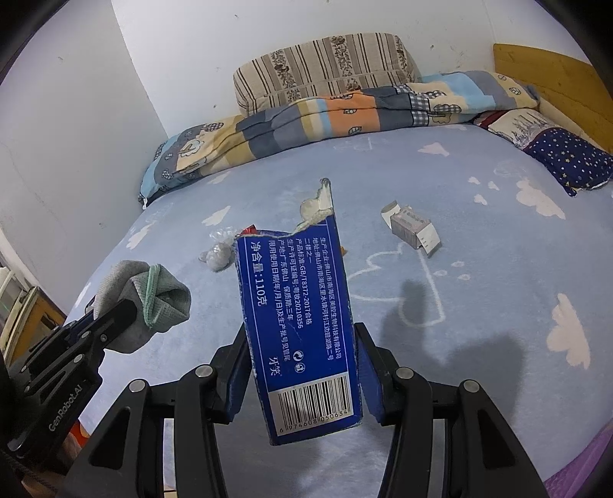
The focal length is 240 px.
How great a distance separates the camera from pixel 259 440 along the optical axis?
0.175 metres

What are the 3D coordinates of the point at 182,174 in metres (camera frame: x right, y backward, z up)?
(-0.480, -0.810, 0.357)

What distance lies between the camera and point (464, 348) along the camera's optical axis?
0.579 ft

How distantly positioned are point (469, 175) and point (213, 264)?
527mm

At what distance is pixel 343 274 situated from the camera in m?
0.099

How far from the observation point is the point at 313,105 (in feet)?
2.182

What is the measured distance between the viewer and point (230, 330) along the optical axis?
0.281 meters

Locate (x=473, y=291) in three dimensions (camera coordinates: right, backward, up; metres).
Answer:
(0.194, -0.213, -0.031)

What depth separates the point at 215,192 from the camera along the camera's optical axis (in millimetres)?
677

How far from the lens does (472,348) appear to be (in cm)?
17.3

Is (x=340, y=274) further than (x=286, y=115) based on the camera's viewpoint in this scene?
No

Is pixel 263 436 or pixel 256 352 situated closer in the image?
pixel 256 352

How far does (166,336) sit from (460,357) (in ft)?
1.249

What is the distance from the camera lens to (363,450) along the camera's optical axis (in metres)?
0.147

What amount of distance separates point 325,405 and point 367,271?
21.8 centimetres

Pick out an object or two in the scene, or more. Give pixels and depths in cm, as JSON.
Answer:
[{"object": "torn toothpaste box", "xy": [303, 326], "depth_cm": 8.9}]

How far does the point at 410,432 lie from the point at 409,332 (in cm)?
18.4

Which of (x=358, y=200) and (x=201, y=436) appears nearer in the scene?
(x=201, y=436)
